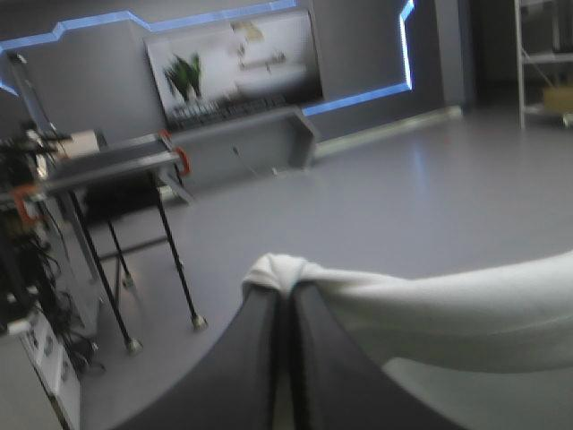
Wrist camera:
**Question:** The point at (187, 367) nearer to the lens than the point at (283, 149)?
[1] No
[2] Yes
**Answer:** 2

**Question:** More than 1.6 meters between the camera and the point at (412, 252)?
[1] Yes
[2] No
**Answer:** 1

**Question:** How far away does the point at (419, 212) sit from the point where this was shot?
[1] 3.30 meters
[2] 1.98 meters
**Answer:** 1

